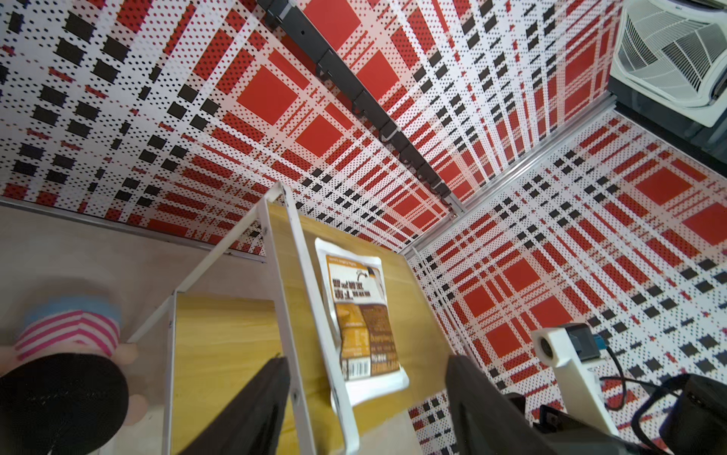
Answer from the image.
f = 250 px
Point 393,48 and point 518,429: which of them is farther from the lens?
My answer is point 393,48.
How do point 374,141 and point 510,342 compare, which is closer to the camera?
Closer: point 374,141
How far from the camera would you say point 419,354 is?
It's 0.292m away.
Which of point 156,237 and point 75,89 is at the front, depth-wise?
Point 75,89 is nearer.
Can you estimate how far point 419,354 is from point 75,89?
About 0.530m apart.
Let me check the distance from point 156,237 to point 374,141.
The distance is about 0.474m.
